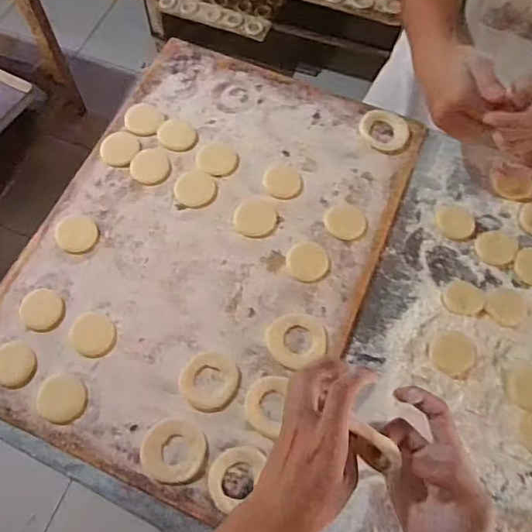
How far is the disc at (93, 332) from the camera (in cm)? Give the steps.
Endpoints: (69, 335), (116, 335)
Physical size ~ 5.8 cm
Size in pixels = 116 - 69 = 47 px
Focal length ~ 510 px
Depth = focal length * physical size / size in pixels = 510 * 5.8 / 47 = 62.9 cm
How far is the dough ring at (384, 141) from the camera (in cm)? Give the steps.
Endpoints: (358, 130), (410, 130)
Physical size ~ 7.5 cm
Size in pixels = 410 - 358 = 52 px
Depth = focal length * physical size / size in pixels = 510 * 7.5 / 52 = 73.6 cm
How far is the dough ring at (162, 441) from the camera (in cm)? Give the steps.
Endpoints: (139, 451), (207, 451)
Physical size ~ 7.5 cm
Size in pixels = 207 - 139 = 68 px
Depth = focal length * physical size / size in pixels = 510 * 7.5 / 68 = 56.2 cm
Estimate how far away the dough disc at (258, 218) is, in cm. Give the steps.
Endpoints: (233, 217), (278, 217)
Physical size ~ 6.1 cm
Size in pixels = 278 - 233 = 45 px
Depth = focal length * physical size / size in pixels = 510 * 6.1 / 45 = 69.1 cm
